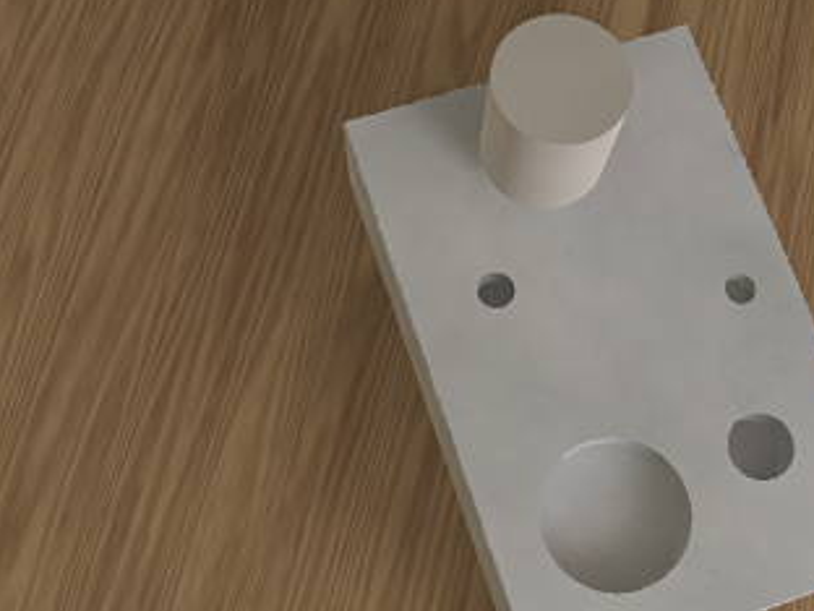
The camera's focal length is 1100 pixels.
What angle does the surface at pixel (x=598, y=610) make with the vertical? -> 90 degrees
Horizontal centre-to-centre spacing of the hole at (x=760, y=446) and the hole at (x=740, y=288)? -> 2 inches
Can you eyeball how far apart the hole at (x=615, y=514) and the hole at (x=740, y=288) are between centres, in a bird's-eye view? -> 3 inches
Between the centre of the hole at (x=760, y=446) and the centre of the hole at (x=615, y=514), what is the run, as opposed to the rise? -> 2 inches
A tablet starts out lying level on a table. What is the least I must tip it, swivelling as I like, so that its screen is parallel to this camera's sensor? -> 17 degrees
